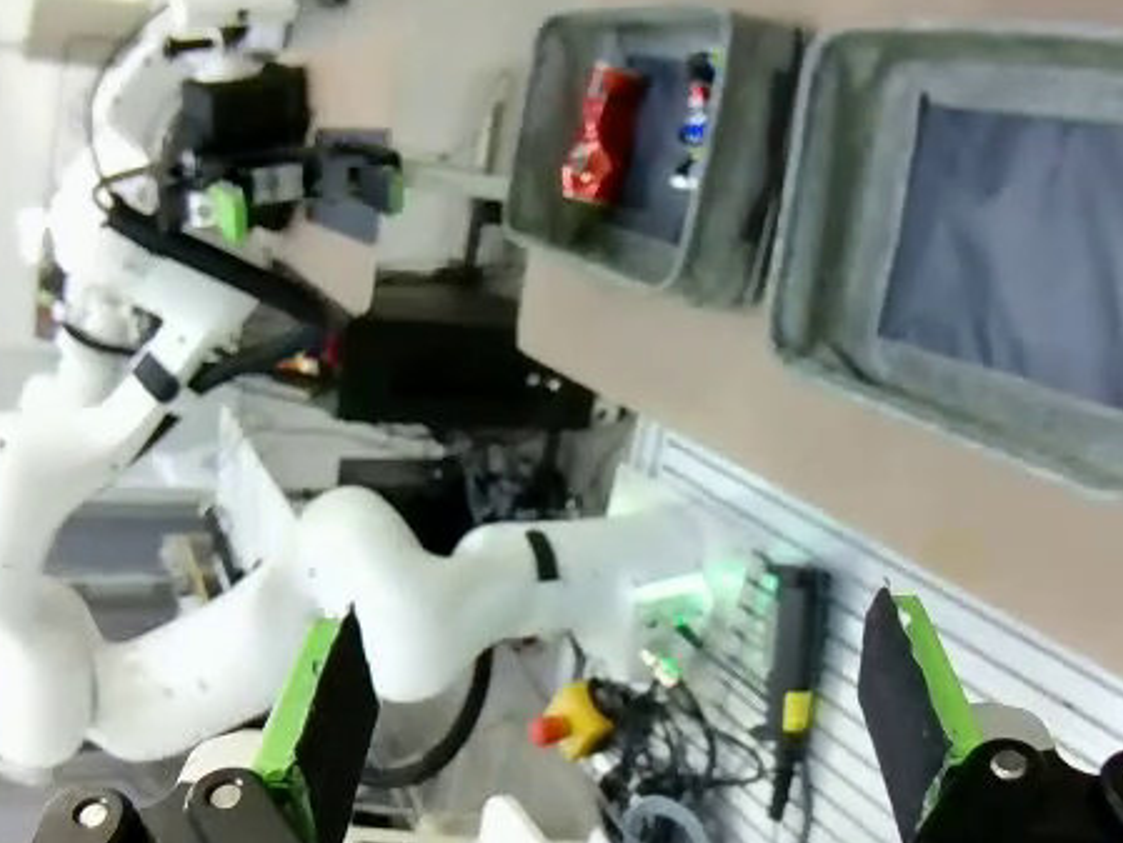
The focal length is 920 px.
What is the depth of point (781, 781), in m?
0.804
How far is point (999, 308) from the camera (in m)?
0.501
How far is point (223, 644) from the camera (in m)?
0.759
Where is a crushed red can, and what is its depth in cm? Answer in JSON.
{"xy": [601, 153], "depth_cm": 82.1}
